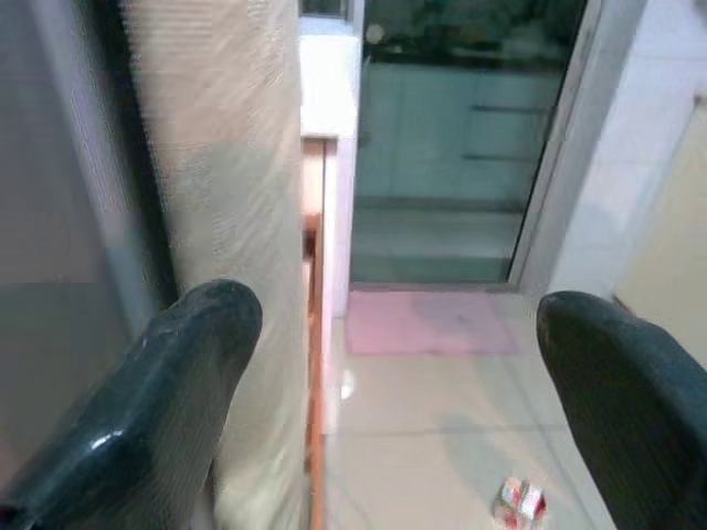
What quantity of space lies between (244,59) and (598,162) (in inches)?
52.95

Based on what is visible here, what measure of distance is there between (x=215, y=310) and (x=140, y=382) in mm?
23

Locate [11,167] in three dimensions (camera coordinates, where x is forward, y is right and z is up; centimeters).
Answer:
(12.2, -9.6, 2.7)

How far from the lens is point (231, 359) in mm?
89

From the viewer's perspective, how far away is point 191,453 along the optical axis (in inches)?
2.76

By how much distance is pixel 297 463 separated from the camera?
0.839 ft

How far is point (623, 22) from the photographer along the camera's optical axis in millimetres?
1121

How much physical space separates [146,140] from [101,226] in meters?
0.03

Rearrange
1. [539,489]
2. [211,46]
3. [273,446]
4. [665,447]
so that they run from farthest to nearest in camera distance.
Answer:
[539,489], [273,446], [211,46], [665,447]

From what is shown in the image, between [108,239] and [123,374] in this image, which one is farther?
[108,239]

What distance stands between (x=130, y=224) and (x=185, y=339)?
0.259ft

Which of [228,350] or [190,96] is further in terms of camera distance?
[190,96]

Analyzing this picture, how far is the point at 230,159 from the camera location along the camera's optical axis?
13.7 cm

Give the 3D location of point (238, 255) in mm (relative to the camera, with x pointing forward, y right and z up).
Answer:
(153, -41, 3)

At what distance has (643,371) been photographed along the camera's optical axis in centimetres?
6.7

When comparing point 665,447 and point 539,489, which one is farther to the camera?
point 539,489

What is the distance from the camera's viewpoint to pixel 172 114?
0.395 ft

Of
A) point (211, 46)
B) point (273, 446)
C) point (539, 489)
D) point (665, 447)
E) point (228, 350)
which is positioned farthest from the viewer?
point (539, 489)

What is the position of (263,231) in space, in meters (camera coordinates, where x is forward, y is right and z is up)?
(0.166, -0.035, 0.012)

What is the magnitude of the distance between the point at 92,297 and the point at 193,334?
0.10 meters

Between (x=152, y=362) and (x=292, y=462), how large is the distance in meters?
0.20

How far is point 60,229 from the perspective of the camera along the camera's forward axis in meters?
0.13

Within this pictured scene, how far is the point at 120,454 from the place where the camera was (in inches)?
2.16
